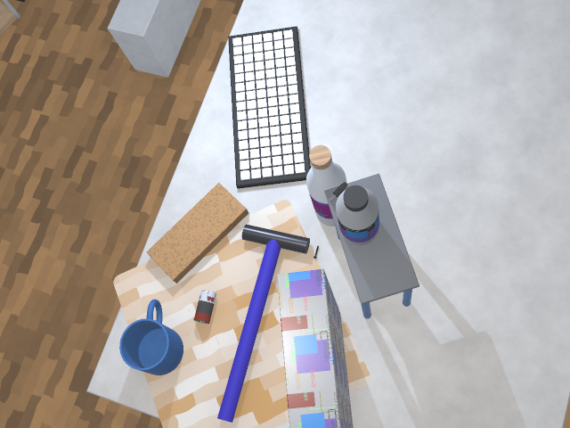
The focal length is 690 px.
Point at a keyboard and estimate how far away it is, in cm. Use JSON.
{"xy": [268, 108], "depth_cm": 122.8}
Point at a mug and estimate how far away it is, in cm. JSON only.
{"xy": [151, 344], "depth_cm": 113.3}
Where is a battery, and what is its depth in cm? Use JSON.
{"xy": [205, 307], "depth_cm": 111.7}
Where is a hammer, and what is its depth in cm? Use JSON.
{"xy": [256, 308], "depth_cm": 110.5}
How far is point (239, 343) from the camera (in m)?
1.10
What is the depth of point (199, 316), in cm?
111.4
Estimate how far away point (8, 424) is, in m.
2.01
